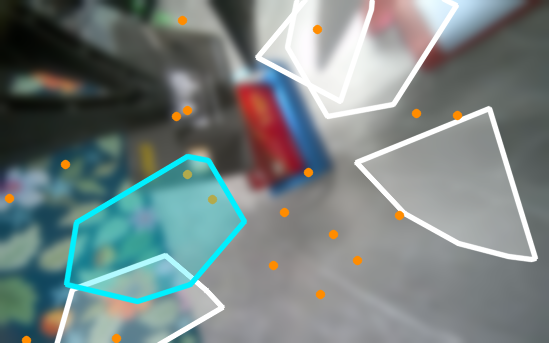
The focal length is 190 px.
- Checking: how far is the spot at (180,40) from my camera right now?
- 10.9 centimetres
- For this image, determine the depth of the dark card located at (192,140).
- 9.3 centimetres
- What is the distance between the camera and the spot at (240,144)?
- 10.5 centimetres
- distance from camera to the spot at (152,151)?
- 8.5 centimetres
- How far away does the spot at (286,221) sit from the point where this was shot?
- 21.6 centimetres
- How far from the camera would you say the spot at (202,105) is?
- 10.1 centimetres
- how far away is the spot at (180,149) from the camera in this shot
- 9.0 centimetres
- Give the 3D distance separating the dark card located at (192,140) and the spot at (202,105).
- 2.0 centimetres
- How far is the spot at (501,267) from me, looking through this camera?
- 12.1 centimetres
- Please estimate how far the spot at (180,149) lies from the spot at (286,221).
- 15.1 centimetres
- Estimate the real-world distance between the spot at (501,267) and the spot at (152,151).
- 20.9 centimetres
